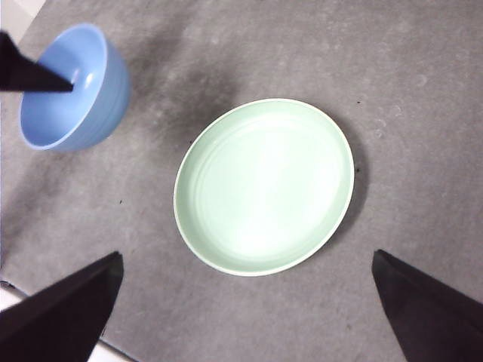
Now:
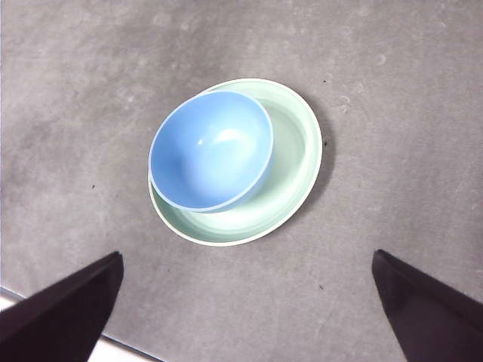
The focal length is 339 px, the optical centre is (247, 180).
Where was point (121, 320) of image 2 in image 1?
[143, 341]
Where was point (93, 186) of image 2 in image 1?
[121, 202]
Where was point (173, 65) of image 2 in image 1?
[202, 80]
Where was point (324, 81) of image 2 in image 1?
[359, 102]
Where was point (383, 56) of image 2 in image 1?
[424, 77]
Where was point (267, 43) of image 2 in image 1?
[299, 59]
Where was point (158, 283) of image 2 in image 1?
[181, 306]
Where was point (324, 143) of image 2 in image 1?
[357, 170]
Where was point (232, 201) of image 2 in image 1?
moved
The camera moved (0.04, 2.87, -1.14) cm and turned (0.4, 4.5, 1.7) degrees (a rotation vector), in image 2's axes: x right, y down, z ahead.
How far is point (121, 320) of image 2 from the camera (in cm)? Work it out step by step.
Same point in image 1: (143, 341)
Lens distortion: small
Without the rotation = (143, 341) rotated by (-0.4, -4.5, -1.7) degrees = (118, 352)
Parallax in y = 352 − 320 = 32 px
Pixels from centre = 352 − 180 = 172 px
Depth = (focal length × move down − pixels from centre × move ahead) ÷ parallax = (339 × 2.87 − 172 × (-1.14)) ÷ 32 = (972.93 − (-196.08)) ÷ 32 = 1169.01 ÷ 32 = 36.5 cm
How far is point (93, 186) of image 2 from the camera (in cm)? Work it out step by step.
Same point in image 1: (121, 202)
Lens distortion: small
Without the rotation = (121, 202) rotated by (-0.4, -4.5, -1.7) degrees = (90, 209)
Parallax in y = 209 − 186 = 23 px
Pixels from centre = 209 − 180 = 29 px
Depth = (focal length × move down − pixels from centre × move ahead) ÷ parallax = (339 × 2.87 − 29 × (-1.14)) ÷ 23 = (972.93 − (-33.06)) ÷ 23 = 1005.99 ÷ 23 = 43.7 cm
